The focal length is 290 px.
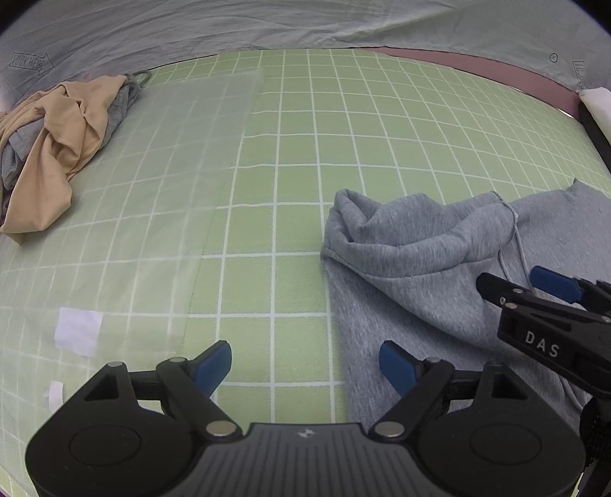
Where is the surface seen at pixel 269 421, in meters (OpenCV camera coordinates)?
(-0.023, 0.094, 0.171)

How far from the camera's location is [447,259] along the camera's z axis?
17.3cm

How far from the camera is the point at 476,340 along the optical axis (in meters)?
0.16

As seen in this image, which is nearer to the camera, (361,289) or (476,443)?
(476,443)

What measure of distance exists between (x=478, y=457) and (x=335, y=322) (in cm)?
15.4

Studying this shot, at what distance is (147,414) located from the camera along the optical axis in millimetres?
61

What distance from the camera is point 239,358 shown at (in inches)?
7.37

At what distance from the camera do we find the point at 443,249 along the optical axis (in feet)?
0.57

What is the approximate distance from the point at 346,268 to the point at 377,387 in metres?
0.09

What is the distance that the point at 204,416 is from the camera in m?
0.06

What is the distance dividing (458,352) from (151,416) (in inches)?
7.13

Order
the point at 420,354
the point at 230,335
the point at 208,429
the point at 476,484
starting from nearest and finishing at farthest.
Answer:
the point at 476,484
the point at 208,429
the point at 420,354
the point at 230,335

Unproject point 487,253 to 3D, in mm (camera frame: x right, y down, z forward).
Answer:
(139, -19, 186)

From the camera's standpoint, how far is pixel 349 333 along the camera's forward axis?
18.6 centimetres

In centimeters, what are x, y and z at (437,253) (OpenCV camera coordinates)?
(8.6, -1.7, 17.2)

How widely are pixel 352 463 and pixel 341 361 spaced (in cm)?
13.9

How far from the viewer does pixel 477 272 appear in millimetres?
185

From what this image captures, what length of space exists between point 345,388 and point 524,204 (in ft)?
0.77

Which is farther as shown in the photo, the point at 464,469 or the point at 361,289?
the point at 361,289

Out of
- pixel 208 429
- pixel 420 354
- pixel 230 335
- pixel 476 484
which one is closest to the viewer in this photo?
pixel 476 484

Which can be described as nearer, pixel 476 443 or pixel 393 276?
pixel 476 443

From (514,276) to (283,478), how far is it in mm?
244

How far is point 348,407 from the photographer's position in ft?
0.57
